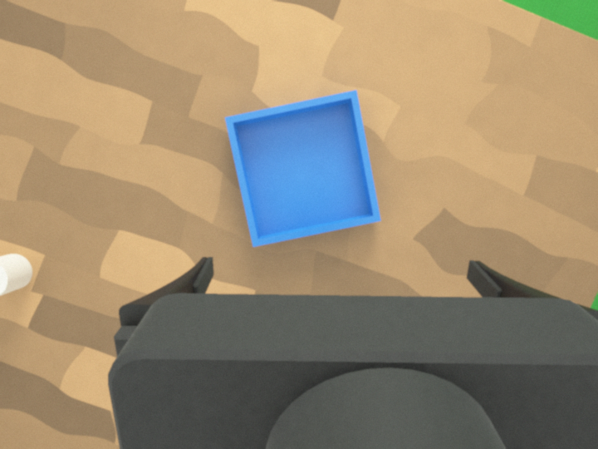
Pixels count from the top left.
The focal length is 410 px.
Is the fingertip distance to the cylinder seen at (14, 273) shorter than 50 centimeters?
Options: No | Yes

Yes

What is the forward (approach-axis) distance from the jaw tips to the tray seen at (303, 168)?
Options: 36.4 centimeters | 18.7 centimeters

18.7 centimeters

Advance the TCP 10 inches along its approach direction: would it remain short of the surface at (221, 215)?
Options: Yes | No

No

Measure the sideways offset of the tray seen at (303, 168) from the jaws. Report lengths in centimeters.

Left 1.5 centimeters.

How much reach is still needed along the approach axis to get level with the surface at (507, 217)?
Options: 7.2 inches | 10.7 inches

7.2 inches

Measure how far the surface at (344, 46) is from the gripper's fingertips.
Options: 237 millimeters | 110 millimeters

237 millimeters

